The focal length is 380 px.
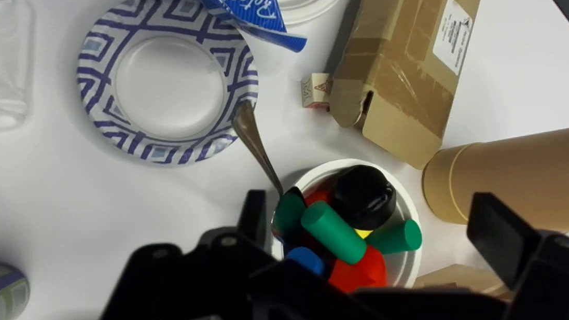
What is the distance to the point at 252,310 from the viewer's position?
0.098 metres

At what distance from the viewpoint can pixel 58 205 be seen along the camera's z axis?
0.328 metres

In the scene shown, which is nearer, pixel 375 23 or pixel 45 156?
pixel 45 156

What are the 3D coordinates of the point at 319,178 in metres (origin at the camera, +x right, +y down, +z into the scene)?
(0.033, 0.017, 0.357)

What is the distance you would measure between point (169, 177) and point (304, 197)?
5.06 inches

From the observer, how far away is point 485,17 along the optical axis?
51.3cm

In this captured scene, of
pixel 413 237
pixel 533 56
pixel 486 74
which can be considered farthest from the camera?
pixel 533 56

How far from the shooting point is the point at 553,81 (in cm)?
54.8

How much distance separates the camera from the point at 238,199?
0.378 metres

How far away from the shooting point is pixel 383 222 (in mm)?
354

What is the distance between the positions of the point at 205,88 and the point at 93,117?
4.22 inches

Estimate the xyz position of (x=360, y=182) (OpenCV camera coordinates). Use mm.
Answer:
(69, 20, 345)

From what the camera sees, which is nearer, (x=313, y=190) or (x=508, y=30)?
(x=313, y=190)

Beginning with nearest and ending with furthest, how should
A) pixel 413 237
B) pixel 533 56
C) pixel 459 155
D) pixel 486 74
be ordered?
pixel 413 237 < pixel 459 155 < pixel 486 74 < pixel 533 56

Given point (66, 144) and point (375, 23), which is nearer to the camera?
point (66, 144)

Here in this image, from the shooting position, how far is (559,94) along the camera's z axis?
0.550 m

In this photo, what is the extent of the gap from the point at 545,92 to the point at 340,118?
0.379 m

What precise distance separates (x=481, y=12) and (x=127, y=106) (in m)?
0.466

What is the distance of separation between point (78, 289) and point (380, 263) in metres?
0.263

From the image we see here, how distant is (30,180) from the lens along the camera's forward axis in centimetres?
32.3

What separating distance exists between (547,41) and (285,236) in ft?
1.653

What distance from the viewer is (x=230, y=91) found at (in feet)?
1.235

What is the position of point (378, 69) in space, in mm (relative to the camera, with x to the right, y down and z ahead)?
(88, -85, 355)
